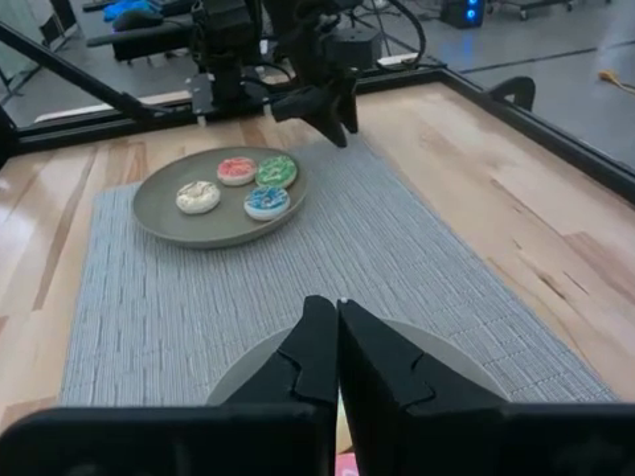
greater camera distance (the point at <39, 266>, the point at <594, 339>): point at <39, 266>
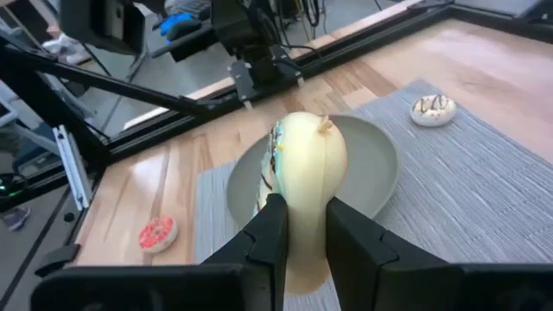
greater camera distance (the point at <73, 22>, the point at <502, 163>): point at <502, 163>
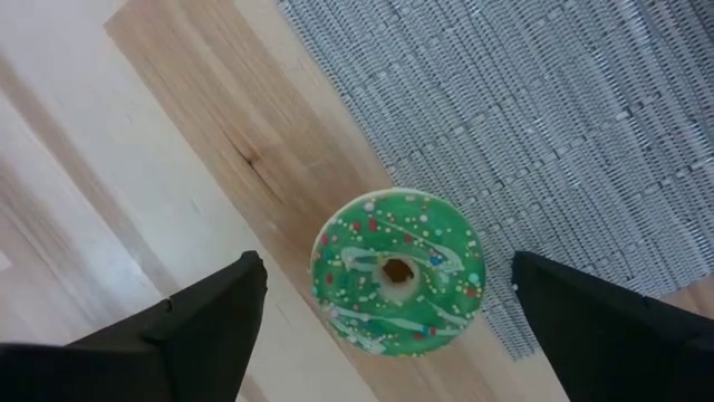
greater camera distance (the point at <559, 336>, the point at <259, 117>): point at <259, 117>
